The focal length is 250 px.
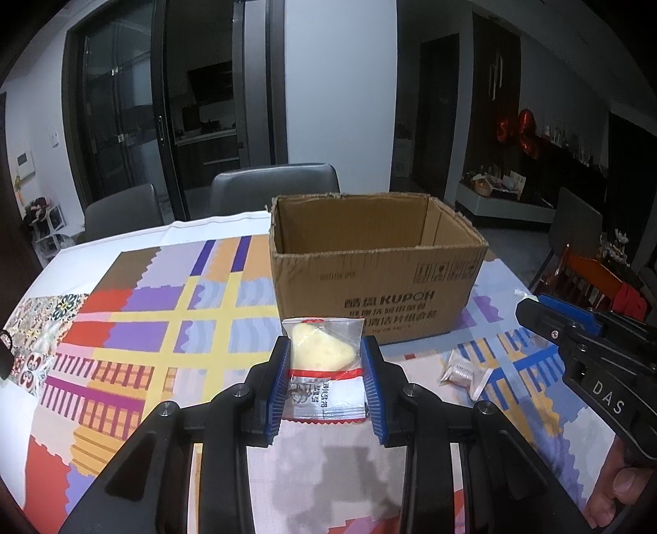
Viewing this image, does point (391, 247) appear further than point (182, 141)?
No

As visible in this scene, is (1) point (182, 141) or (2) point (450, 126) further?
(1) point (182, 141)

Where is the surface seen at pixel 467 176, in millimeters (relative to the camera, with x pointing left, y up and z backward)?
(-1388, 1011, -2046)

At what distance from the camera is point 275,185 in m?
0.667

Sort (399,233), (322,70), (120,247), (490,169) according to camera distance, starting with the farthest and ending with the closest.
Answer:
(490,169), (322,70), (120,247), (399,233)

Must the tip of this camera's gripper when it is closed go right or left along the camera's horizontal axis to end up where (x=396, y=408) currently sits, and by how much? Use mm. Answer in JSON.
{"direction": "right", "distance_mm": 23}

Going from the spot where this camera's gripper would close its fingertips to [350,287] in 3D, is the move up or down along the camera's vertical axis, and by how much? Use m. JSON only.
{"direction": "up", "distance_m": 0.027}

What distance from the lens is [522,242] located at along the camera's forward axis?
2.014 m

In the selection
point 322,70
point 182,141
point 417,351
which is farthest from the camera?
point 182,141

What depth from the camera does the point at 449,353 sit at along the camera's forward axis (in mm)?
304

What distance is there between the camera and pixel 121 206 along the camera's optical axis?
0.647 metres

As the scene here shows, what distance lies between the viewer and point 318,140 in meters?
1.208

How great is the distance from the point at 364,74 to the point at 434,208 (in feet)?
3.804

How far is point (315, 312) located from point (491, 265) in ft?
1.403

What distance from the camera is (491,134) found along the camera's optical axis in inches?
71.09

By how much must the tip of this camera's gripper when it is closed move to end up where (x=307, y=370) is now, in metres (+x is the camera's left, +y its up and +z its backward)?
(0.008, -0.007, 0.021)

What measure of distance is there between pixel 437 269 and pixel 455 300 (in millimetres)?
67

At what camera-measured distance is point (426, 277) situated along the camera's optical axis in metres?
0.246

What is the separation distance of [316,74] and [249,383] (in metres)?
1.391

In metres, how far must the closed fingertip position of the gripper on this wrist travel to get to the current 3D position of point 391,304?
0.152

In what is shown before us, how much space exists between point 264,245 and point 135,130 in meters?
3.129

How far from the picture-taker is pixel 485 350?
30.2 centimetres

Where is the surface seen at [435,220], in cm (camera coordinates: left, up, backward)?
(-16.3, 8.6, -34.0)

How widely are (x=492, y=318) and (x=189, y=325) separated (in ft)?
1.580

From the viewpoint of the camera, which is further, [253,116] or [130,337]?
[253,116]

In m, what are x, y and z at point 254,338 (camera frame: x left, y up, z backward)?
(0.096, -0.081, -0.330)

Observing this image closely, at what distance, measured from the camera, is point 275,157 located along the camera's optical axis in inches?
49.25
